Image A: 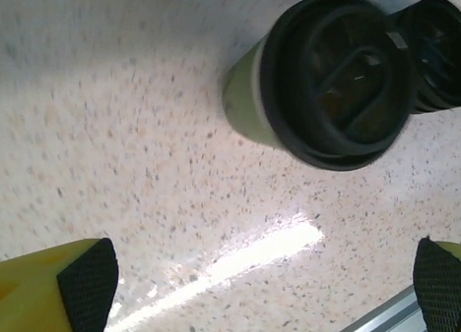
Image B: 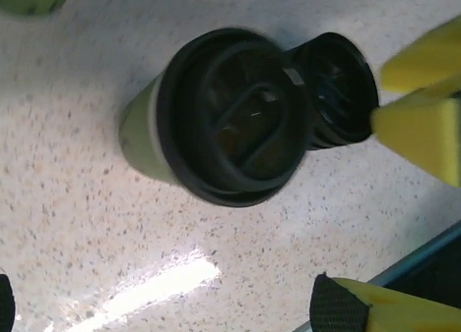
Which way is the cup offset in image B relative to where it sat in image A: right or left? left
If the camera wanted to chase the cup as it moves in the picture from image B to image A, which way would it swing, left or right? right
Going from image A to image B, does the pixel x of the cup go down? yes
